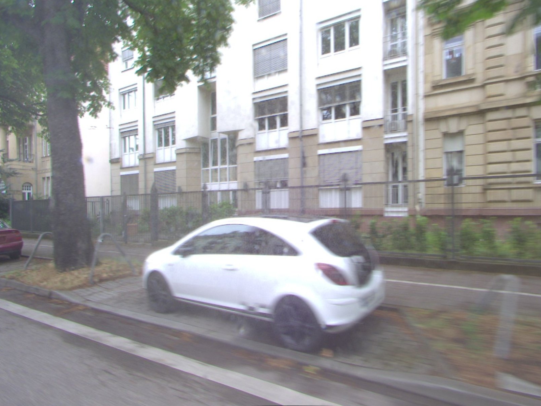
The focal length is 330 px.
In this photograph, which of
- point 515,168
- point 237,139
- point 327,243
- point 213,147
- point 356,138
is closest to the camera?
point 327,243

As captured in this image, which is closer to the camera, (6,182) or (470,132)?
(470,132)

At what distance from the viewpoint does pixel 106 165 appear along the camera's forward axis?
107 feet

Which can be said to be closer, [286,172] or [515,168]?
[515,168]

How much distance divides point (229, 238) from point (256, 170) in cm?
1183

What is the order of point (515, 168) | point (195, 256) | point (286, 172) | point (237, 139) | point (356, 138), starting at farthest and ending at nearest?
1. point (237, 139)
2. point (286, 172)
3. point (356, 138)
4. point (515, 168)
5. point (195, 256)

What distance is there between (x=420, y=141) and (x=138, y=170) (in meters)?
18.3

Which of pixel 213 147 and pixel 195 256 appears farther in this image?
pixel 213 147

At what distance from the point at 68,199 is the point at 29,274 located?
179 cm

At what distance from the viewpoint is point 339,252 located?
3.90 m

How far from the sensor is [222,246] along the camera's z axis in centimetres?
502

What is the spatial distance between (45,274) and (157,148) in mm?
16041

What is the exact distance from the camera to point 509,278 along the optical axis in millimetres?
6128

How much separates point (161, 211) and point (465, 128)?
11773 millimetres

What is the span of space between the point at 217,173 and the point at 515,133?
48.6ft

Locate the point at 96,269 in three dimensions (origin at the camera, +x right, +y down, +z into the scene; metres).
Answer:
(-3.78, 1.40, 7.47)

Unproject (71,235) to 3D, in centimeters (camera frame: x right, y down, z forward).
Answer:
(-438, 70, 764)

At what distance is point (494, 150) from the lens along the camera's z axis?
11276 mm

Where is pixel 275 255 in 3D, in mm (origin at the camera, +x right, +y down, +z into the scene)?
(62, 600, 3935)

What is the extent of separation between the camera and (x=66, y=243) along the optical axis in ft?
25.0

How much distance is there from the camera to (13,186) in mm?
30567

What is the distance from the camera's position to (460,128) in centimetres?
1210

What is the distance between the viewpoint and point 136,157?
78.3ft
